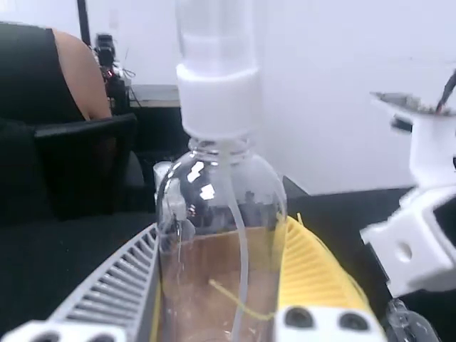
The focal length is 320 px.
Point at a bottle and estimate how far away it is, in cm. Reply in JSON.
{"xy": [222, 206], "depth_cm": 9.4}
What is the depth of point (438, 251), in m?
0.169
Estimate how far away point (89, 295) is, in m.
0.083
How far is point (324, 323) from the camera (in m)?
0.073
